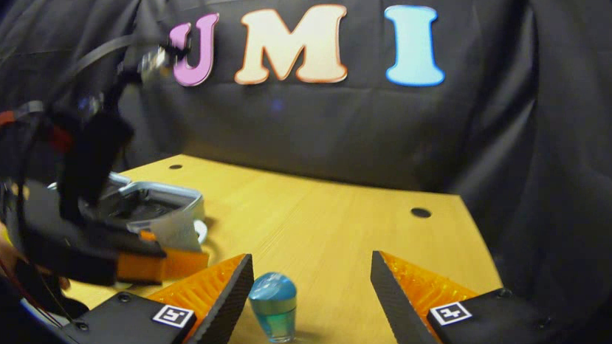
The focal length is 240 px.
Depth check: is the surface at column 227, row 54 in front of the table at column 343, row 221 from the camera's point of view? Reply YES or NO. NO.
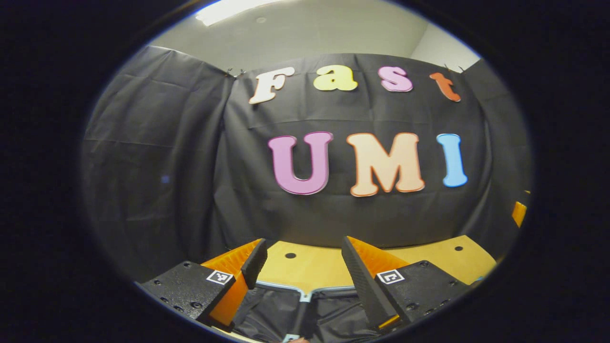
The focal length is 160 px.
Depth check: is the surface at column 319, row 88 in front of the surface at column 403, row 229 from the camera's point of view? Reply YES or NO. NO.
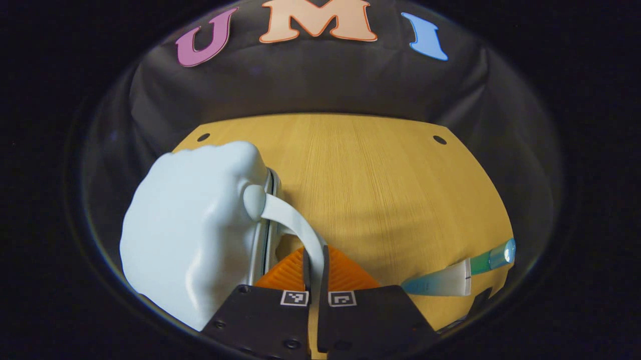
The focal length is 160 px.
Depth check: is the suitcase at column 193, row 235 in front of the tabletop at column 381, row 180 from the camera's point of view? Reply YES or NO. YES.
